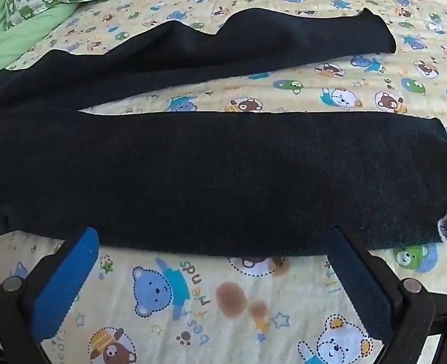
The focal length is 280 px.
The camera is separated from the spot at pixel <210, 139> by twenty centimetres.
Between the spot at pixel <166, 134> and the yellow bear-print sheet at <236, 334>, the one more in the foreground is the yellow bear-print sheet at <236, 334>.
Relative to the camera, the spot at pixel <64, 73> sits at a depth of twenty-nine centimetres.
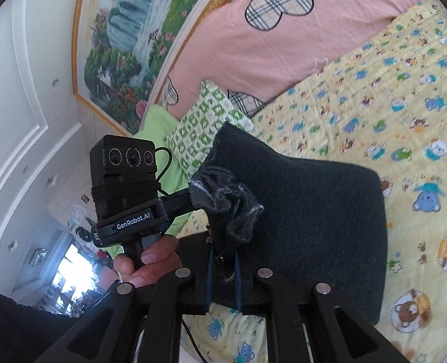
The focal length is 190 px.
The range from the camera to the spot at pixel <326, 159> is twenty-eight centimetres.
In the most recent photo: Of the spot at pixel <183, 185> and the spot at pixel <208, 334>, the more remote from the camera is the spot at pixel <183, 185>.
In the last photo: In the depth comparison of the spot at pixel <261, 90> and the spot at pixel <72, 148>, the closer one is the spot at pixel <261, 90>.
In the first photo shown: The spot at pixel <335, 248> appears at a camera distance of ten centimetres.
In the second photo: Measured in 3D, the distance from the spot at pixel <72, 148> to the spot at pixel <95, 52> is one hundred seventy centimetres.
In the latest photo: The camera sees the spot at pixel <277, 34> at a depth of forty-one centimetres.
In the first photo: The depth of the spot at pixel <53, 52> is twenty-eight centimetres.
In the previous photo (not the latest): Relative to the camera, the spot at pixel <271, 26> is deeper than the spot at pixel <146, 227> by nine centimetres.
